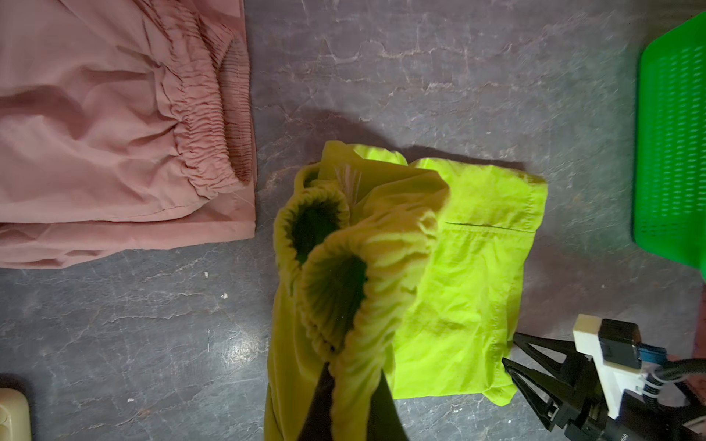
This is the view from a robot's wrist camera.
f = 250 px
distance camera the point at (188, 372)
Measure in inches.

approximately 10.7 in

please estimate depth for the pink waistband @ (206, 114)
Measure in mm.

approximately 213 mm

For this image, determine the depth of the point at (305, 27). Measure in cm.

approximately 26.3 cm

